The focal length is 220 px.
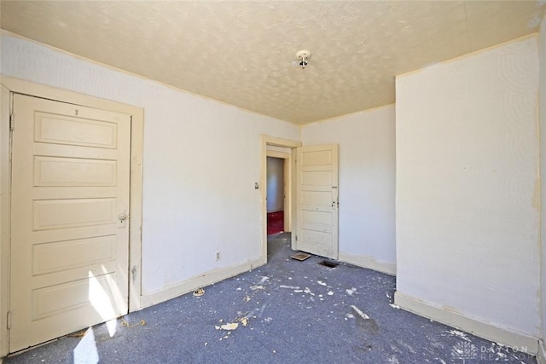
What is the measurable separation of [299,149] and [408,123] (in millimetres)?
2090

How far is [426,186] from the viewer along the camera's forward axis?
7.23 ft

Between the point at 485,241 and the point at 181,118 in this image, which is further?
the point at 181,118

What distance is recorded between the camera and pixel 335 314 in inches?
88.2

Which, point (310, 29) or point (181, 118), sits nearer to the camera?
point (310, 29)

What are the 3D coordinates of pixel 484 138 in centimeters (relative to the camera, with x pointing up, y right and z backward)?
(38, 183, -192)

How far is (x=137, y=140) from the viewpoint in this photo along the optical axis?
7.60ft

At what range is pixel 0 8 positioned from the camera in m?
1.44

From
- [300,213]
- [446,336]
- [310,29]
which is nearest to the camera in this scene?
[310,29]

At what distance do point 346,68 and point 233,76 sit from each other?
1155mm

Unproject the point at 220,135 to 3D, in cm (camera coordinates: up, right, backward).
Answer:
(64, -73, -307)

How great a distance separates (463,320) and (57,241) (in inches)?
143

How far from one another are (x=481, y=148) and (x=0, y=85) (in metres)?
3.87

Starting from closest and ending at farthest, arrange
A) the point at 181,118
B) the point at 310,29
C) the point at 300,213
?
the point at 310,29, the point at 181,118, the point at 300,213

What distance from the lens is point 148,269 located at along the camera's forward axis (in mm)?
2396

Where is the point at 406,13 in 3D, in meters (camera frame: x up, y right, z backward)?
(1.12, 0.89, -1.47)

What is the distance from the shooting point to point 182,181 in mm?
2689

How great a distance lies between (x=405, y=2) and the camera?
139cm

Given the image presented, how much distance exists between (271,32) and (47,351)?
302 cm

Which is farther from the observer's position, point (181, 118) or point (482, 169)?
point (181, 118)

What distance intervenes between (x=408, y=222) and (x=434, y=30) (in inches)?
67.1

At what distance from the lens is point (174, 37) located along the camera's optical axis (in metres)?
1.70

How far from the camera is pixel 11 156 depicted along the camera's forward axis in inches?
66.9
